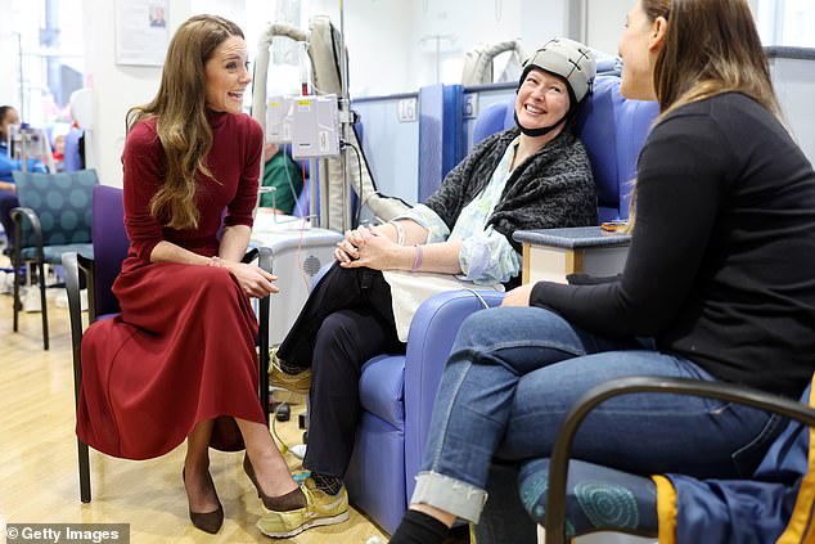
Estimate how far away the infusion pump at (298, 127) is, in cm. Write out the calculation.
Opposite edges: (265, 126), (341, 126)
Physical size ≈ 27.5 cm
Apparent size = 341 - 265 = 76 px
Focal length ≈ 870 px
Distance = focal length * physical size / apparent size = 870 * 27.5 / 76 = 314.8 cm
